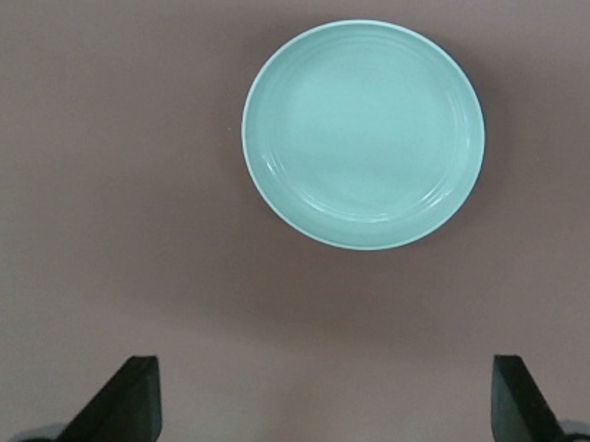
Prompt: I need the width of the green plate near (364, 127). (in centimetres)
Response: 19.5

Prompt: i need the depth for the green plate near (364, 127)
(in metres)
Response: 0.473

